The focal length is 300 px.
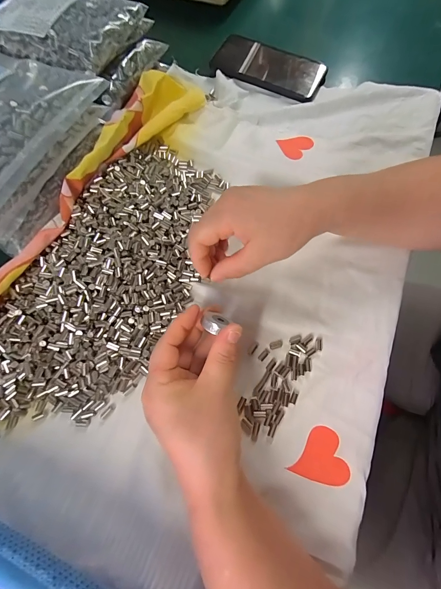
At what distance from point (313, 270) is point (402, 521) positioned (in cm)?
30.7

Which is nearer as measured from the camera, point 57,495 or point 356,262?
point 57,495

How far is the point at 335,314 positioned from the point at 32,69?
0.40 m

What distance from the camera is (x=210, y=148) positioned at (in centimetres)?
36.2

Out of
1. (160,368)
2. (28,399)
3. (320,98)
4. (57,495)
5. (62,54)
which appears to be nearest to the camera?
(160,368)

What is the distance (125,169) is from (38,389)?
25.6 centimetres

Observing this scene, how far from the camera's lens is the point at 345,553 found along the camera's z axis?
22.6 centimetres

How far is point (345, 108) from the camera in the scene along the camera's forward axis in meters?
0.37

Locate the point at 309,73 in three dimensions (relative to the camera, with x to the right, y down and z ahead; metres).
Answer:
(0.130, -0.321, 0.395)

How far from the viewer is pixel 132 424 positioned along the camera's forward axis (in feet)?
0.91

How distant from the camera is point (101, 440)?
0.900 ft

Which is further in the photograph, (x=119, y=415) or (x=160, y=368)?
(x=119, y=415)

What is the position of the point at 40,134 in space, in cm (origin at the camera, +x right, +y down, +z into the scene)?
(-17.1, -15.7, 29.1)

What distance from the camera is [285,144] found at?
1.209 ft

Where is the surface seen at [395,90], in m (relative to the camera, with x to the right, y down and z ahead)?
(0.245, -0.285, 0.373)

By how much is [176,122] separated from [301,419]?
38.2 cm

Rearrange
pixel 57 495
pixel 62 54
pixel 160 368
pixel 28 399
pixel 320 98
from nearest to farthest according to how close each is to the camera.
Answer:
pixel 160 368 → pixel 57 495 → pixel 28 399 → pixel 62 54 → pixel 320 98

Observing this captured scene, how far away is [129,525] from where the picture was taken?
0.25 meters

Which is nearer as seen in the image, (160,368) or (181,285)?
(160,368)

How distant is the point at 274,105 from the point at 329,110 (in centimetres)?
7.6

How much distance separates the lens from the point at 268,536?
7.77 inches

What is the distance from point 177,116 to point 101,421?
36.5 centimetres

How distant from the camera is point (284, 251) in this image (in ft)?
0.78
